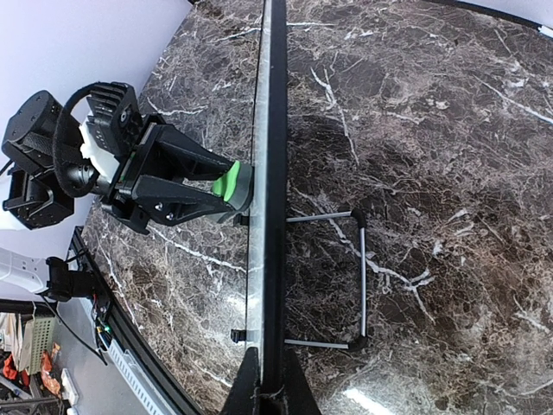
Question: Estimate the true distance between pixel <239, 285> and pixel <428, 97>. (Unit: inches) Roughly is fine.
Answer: Around 13 in.

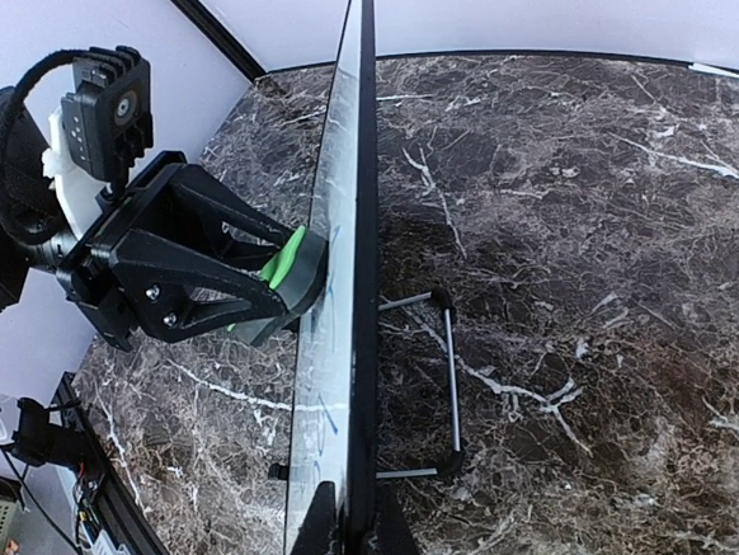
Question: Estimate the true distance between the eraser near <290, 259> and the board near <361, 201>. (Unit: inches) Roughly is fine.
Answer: Around 3 in.

